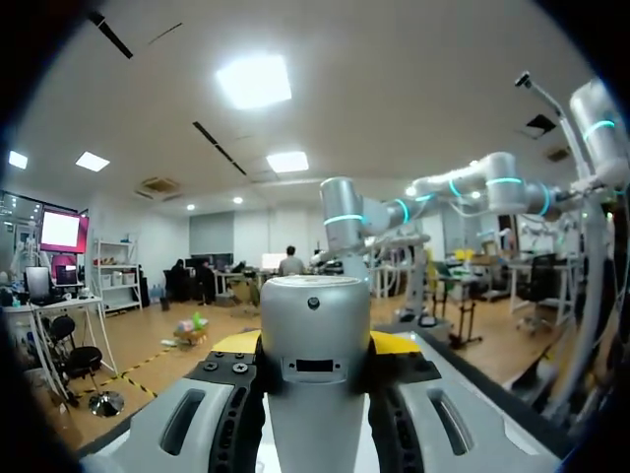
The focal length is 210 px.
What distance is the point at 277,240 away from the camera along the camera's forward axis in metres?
5.111

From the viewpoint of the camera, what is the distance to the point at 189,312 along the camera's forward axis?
344.5 cm

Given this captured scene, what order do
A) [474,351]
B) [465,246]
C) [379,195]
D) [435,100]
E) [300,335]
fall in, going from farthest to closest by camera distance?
[379,195]
[465,246]
[435,100]
[474,351]
[300,335]

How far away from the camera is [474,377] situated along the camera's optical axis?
276 mm

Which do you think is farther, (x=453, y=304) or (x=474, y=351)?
(x=453, y=304)

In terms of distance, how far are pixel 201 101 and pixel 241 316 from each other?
342.2 cm

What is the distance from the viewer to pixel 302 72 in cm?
139.6

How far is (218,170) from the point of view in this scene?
316.1cm

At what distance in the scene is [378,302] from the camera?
13.964 ft

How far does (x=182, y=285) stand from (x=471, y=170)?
574.5 centimetres

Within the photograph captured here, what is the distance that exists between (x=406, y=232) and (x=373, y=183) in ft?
7.667

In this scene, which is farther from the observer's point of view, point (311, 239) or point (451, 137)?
point (311, 239)

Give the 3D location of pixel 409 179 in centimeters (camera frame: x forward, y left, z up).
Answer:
(401.3, -191.3, 136.8)

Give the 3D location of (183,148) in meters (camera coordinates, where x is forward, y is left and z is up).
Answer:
(2.247, 1.921, 1.347)

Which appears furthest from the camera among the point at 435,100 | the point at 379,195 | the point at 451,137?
the point at 379,195

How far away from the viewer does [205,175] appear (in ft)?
10.679

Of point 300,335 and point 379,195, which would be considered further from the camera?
point 379,195

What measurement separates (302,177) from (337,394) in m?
4.074

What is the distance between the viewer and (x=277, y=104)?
6.019ft

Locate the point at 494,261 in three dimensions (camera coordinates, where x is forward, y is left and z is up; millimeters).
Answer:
(2919, -3301, -332)

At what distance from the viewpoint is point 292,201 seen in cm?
512.2

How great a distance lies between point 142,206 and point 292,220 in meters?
3.953

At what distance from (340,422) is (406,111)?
105.16 inches
